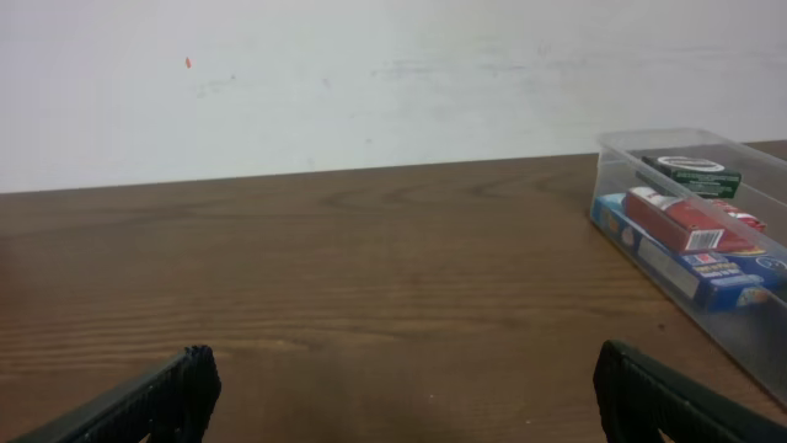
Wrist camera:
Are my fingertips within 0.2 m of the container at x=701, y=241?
no

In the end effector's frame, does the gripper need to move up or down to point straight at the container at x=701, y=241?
down

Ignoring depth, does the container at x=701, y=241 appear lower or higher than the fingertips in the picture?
higher

